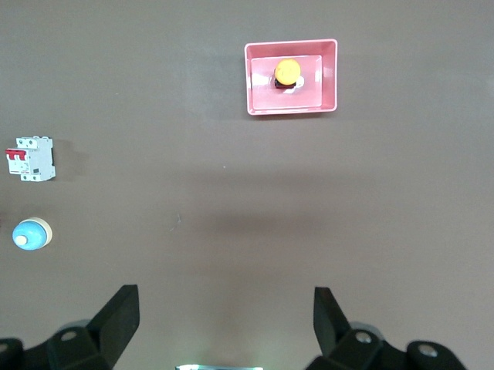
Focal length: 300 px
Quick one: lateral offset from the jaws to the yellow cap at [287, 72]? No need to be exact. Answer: The left/right gap between the gripper fingers and the yellow cap at [287, 72] measures 3 inches to the right.
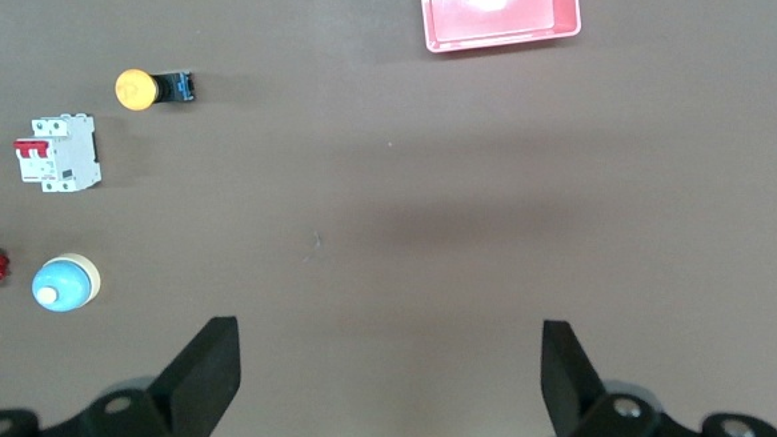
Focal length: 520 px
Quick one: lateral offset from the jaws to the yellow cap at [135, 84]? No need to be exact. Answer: The left/right gap between the gripper fingers and the yellow cap at [135, 84] measures 10 inches to the left.
